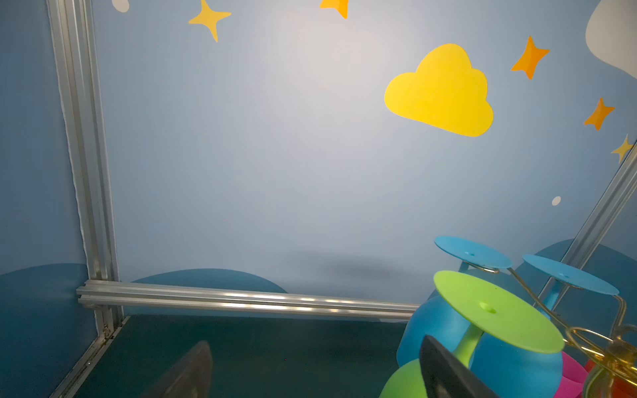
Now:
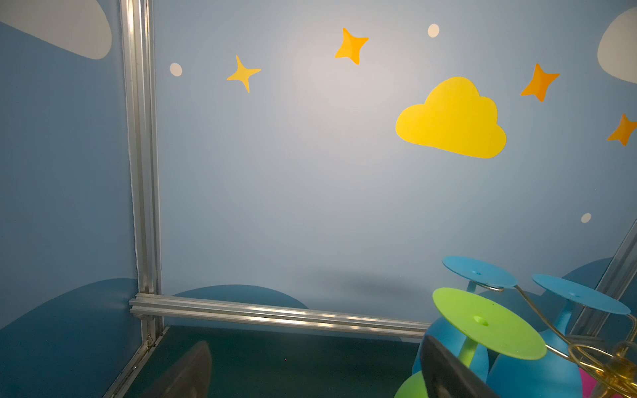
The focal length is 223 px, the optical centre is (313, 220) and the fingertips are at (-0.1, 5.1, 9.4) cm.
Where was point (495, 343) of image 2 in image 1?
[507, 334]
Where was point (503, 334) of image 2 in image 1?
[514, 323]
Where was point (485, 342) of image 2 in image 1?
[495, 333]
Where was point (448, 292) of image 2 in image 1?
[450, 276]
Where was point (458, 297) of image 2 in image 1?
[461, 281]
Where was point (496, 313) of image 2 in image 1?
[501, 298]
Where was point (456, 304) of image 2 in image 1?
[460, 289]
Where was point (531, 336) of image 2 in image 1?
[545, 326]
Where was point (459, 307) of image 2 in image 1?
[463, 293]
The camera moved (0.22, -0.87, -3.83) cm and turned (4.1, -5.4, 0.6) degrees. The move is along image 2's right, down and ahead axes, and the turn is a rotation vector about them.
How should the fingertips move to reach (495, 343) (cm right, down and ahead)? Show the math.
In image 1: (507, 334)
Lens distortion: small
Corrected for the turn = (507, 334) rotated by (-4.1, 5.4, -0.6) degrees = (559, 365)
Parallax in x = 559 - 495 = 64 px
Pixels from centre = 559 - 313 = 246 px
Depth = (focal length * move right - pixels from centre * move ahead) / parallax = (223 * 0.22 - 246 * (-3.83)) / 64 = (49.06 - (-942.18)) / 64 = 991.24 / 64 = 15.5 cm
Right of the camera: about 12.6 cm
Down from the camera: about 7.8 cm
From the fingertips = (right, down, depth) - fingertips = (12.6, 7.8, 15.5) - (-0.1, 5.1, 9.4) = (12.7, 2.7, 6.1) cm
If I closed now, would that point be between the fingertips? no
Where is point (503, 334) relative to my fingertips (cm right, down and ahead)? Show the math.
In image 1: (514, 323)
Lens distortion: small
Corrected for the turn = (514, 323) rotated by (-4.1, 5.4, -0.6) degrees = (566, 352)
Parallax in x = 566 - 503 = 63 px
Pixels from centre = 566 - 313 = 253 px
Depth = (focal length * move right - pixels from centre * move ahead) / parallax = (223 * 0.22 - 253 * (-3.83)) / 63 = (49.06 - (-968.99)) / 63 = 1018.05 / 63 = 16.2 cm
Right of the camera: about 13.8 cm
Down from the camera: about 7.6 cm
From the fingertips = (right, down, depth) - fingertips = (13.8, 7.6, 16.2) - (-0.1, 5.1, 9.4) = (13.9, 2.5, 6.8) cm
If I closed now, would that point be between the fingertips? no
